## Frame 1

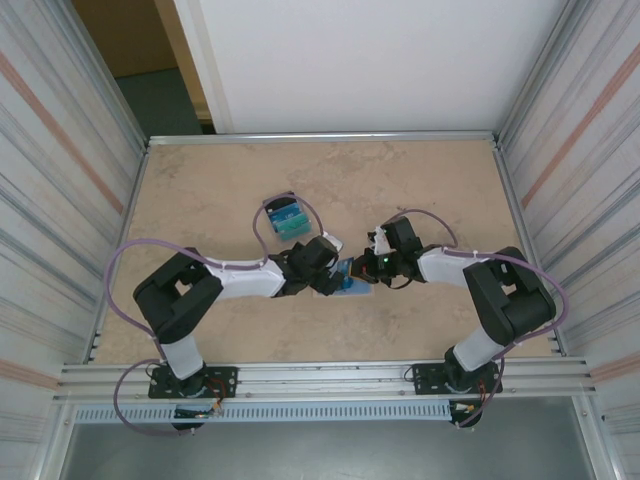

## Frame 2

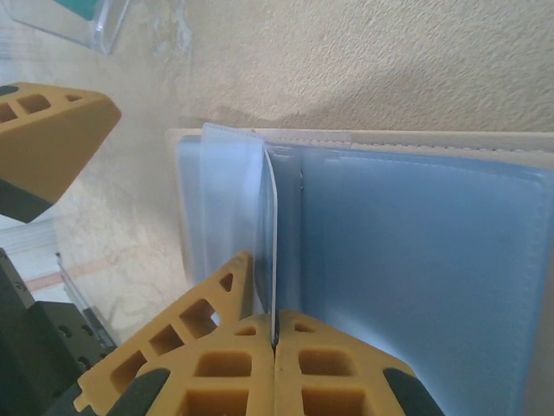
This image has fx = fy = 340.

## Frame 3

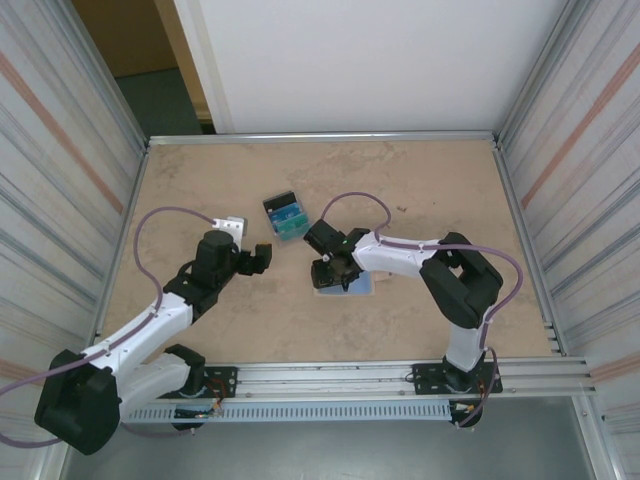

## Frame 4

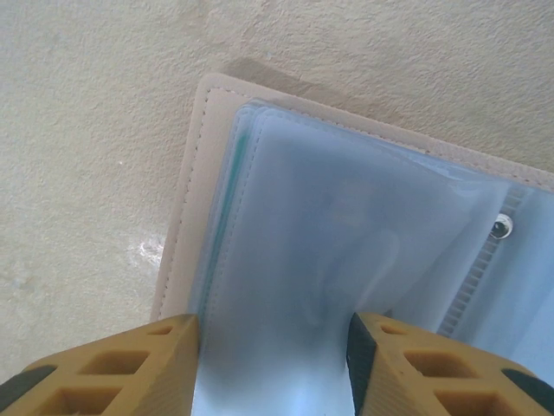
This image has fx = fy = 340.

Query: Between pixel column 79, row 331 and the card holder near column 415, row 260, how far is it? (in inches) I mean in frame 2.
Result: 5.5
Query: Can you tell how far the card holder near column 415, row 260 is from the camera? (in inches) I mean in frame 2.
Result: 3.2
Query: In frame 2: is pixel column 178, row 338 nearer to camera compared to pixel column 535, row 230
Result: Nope
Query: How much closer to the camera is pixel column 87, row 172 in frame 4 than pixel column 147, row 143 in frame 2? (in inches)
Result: 3.8
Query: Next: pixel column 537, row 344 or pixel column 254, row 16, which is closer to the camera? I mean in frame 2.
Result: pixel column 537, row 344
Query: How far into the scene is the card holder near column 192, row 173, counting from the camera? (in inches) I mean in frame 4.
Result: 3.8
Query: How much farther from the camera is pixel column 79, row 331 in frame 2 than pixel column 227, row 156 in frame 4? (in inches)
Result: 2.3
